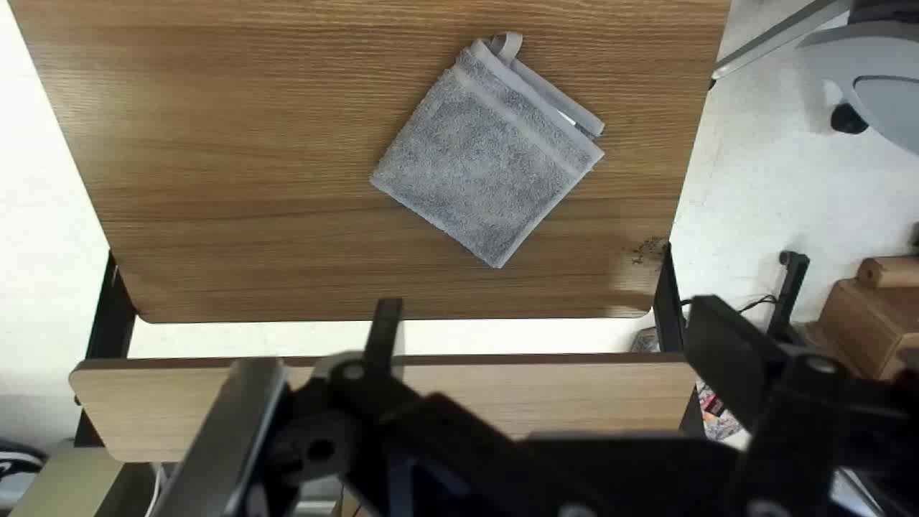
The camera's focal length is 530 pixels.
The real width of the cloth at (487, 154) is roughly 17 centimetres.
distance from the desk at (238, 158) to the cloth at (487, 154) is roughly 25 centimetres
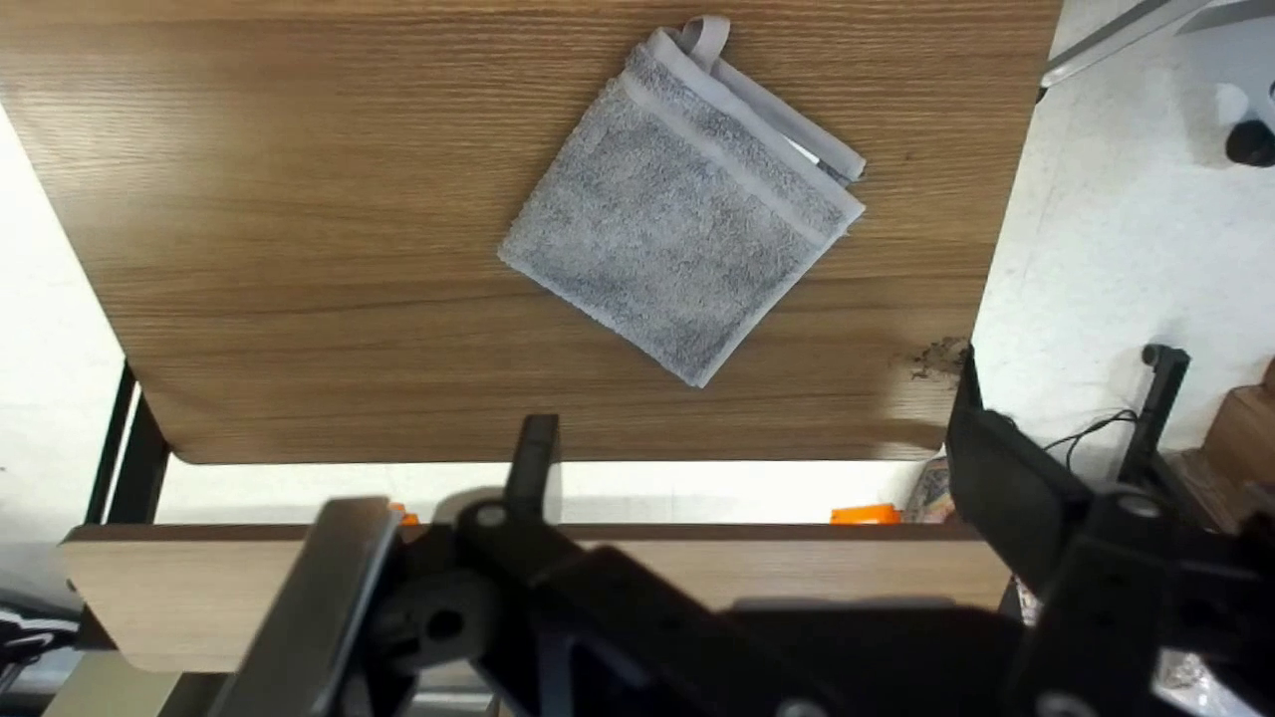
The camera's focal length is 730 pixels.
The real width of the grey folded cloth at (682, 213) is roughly 17 centimetres.
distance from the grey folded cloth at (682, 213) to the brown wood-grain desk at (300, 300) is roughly 28 centimetres
